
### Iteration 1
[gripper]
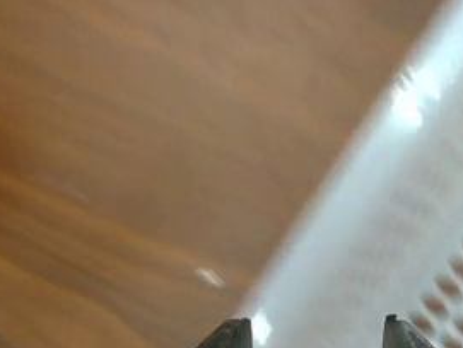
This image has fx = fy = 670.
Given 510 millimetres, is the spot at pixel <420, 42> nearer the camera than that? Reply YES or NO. YES.
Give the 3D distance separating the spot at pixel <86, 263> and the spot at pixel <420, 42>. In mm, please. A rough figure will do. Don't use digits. One hundred seventy-eight millimetres.

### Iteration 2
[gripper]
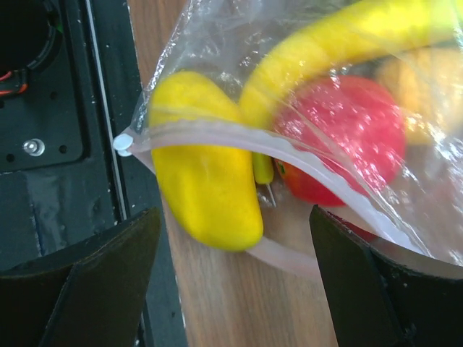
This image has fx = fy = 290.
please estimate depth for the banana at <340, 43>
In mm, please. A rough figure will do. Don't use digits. One hundred seventy-eight millimetres.
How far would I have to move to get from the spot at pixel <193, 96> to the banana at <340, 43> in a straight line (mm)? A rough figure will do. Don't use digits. Ninety-nine millimetres.
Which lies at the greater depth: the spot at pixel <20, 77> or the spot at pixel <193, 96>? The spot at pixel <20, 77>.
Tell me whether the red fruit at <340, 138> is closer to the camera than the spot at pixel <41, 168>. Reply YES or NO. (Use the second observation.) YES.

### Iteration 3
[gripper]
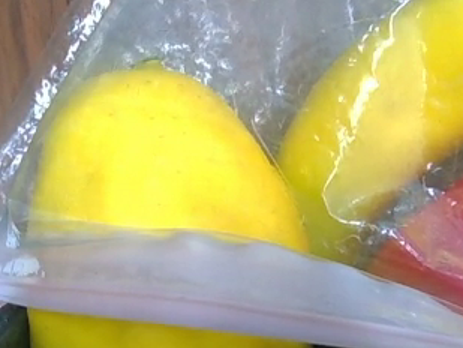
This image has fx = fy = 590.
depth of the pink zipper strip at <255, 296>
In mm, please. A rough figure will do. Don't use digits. One hundred six millimetres.
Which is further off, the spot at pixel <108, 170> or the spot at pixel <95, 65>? The spot at pixel <95, 65>.
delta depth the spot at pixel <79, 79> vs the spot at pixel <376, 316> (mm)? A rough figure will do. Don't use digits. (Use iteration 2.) One hundred thirty-eight millimetres.

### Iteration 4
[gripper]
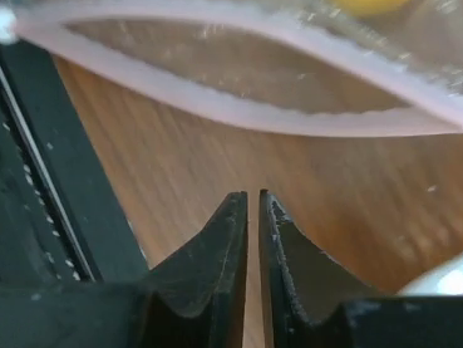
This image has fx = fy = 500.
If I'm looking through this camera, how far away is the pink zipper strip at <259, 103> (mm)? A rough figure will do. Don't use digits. Two hundred sixty-two millimetres.
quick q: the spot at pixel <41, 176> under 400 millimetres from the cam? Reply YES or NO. YES.

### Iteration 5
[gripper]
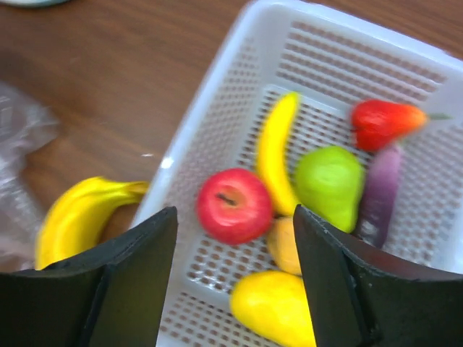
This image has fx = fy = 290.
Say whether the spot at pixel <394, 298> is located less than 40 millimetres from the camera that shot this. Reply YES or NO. NO.
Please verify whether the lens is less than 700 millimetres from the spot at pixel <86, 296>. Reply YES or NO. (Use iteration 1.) YES.
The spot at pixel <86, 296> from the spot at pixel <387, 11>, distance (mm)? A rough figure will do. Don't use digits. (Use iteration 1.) One hundred eighty-four millimetres.
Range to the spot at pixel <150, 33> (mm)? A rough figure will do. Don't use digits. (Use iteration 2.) Two hundred nineteen millimetres.
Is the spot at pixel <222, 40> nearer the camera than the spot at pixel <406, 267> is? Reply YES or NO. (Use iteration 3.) NO.
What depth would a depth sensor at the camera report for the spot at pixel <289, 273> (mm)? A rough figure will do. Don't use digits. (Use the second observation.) Two hundred twenty-three millimetres.
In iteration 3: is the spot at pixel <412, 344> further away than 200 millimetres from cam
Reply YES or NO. NO.
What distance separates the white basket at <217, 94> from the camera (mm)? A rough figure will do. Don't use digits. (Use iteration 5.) Two hundred seventy-two millimetres.
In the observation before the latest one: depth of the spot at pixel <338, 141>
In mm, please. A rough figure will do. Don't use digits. Two hundred sixty-one millimetres.
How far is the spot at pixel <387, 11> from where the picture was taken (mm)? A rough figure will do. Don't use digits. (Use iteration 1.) Two hundred eighty-two millimetres.
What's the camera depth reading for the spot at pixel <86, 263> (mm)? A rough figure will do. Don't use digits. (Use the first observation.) Three hundred seventeen millimetres.
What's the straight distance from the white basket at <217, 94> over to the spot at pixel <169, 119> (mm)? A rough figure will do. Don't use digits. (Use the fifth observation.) One hundred sixteen millimetres.
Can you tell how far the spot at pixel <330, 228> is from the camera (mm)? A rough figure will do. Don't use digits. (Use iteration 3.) One hundred thirty-six millimetres.
